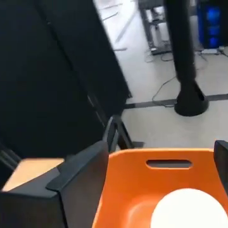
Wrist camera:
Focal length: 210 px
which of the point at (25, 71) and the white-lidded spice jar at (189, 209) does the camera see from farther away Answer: The point at (25, 71), by depth.
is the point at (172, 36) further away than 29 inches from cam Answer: yes
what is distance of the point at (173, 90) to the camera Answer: Approximately 68.7 inches.
